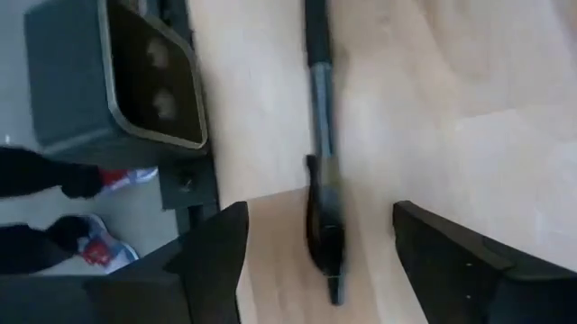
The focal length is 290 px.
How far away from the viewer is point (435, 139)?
0.10 m

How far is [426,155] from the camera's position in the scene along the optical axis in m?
0.10

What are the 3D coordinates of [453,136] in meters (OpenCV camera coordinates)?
(0.053, -0.009, 0.096)

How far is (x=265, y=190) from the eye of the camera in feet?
0.34

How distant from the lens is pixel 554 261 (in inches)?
3.50

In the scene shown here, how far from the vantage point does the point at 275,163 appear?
104 mm

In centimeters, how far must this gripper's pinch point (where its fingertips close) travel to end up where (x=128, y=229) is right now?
7.3

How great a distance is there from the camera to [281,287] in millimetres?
100

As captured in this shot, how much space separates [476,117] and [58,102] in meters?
0.12

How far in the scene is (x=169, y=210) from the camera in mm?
105

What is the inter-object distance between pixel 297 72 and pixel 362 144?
3.5cm

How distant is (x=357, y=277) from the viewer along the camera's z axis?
0.10 m

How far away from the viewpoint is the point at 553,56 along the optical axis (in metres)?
0.09

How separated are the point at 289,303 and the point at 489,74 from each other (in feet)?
0.33

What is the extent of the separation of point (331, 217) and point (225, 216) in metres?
0.03

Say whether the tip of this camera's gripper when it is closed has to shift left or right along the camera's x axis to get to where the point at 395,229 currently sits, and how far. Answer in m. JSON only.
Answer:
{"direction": "right", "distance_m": 0.025}

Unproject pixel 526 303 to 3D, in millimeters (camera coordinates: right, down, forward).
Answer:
(42, 25, 52)

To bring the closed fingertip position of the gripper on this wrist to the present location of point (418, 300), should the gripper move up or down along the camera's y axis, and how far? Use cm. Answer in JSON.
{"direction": "down", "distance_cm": 2.4}

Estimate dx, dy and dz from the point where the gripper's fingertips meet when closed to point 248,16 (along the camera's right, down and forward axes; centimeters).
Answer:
(-2.8, -7.4, 0.0)

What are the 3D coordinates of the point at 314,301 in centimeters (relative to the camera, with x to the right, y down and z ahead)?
(0.7, 4.7, 9.8)

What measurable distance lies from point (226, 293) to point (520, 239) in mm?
92

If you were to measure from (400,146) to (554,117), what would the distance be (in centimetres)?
4.8
